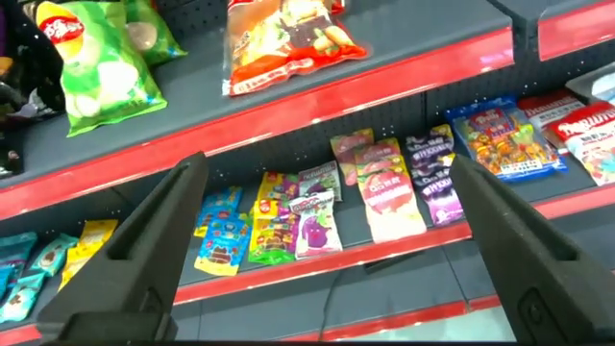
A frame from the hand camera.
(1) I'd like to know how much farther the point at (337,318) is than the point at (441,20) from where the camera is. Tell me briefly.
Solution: That's about 22.1 inches.
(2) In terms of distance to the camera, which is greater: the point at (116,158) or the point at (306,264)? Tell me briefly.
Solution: That would be the point at (306,264).
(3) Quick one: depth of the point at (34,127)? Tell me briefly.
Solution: It's 20.5 inches away.
